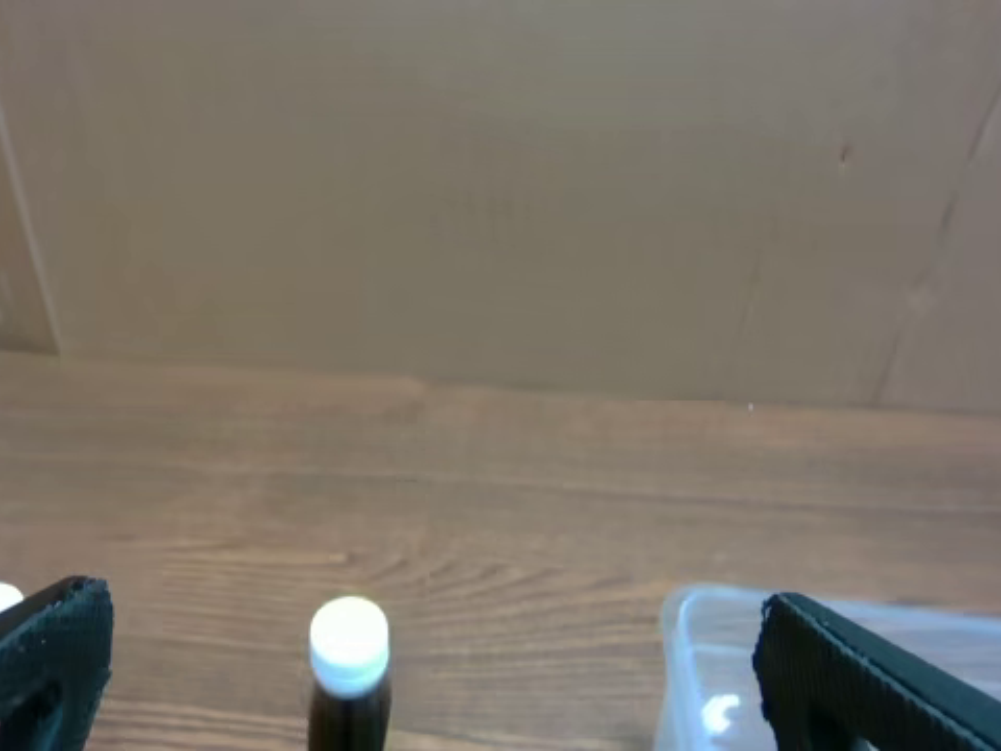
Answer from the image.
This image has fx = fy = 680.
The breadth of the white cap seen at (x=349, y=628) is about 28 millimeters.
In this image, the depth of the white cap seen at (x=349, y=628) is roughly 256 millimeters.
